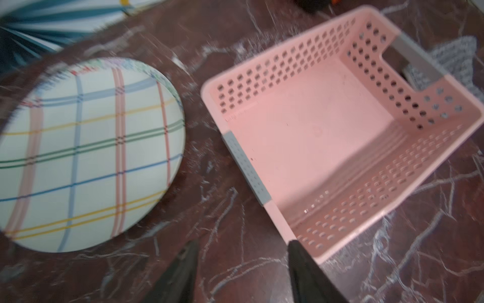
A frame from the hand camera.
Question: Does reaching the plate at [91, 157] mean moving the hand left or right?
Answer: Left.

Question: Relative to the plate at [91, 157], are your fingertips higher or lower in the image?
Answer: Lower.

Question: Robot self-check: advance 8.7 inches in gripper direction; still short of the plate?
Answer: No.

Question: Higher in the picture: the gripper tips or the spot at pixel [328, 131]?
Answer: The spot at pixel [328, 131].

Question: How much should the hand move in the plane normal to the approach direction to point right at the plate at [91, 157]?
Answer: 8.4 inches left; 1.2 inches down.

